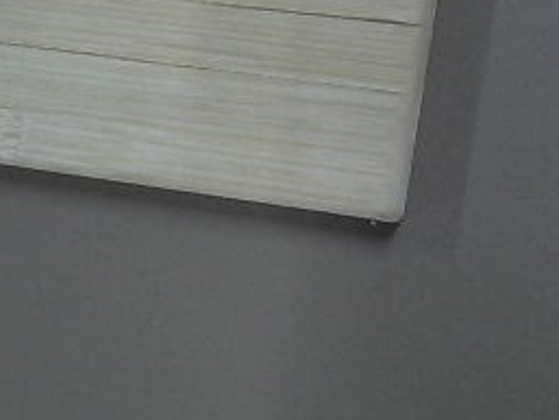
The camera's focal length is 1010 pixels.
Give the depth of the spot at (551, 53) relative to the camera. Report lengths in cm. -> About 32.2 centimetres.
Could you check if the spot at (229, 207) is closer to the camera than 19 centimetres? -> No.
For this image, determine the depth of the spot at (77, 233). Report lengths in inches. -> About 14.8 inches.
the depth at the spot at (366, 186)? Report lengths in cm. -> About 32.5 centimetres.
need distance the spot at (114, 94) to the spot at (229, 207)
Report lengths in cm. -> About 5.5 centimetres.
